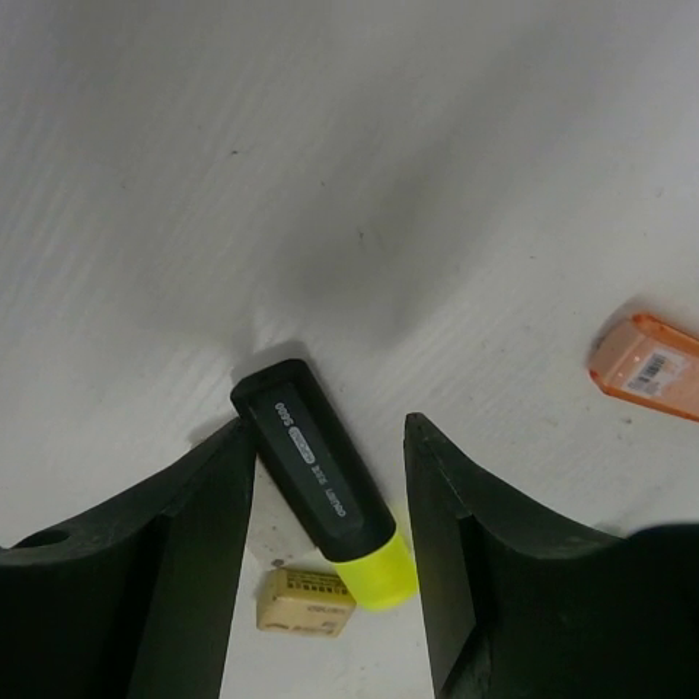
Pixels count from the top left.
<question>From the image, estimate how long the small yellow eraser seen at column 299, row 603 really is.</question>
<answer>I'd guess 3.5 centimeters.</answer>
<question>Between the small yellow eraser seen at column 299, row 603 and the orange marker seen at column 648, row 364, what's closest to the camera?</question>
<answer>The orange marker is in front.</answer>
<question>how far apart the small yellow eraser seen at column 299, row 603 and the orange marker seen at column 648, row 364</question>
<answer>I'd say 14.3 centimeters.</answer>
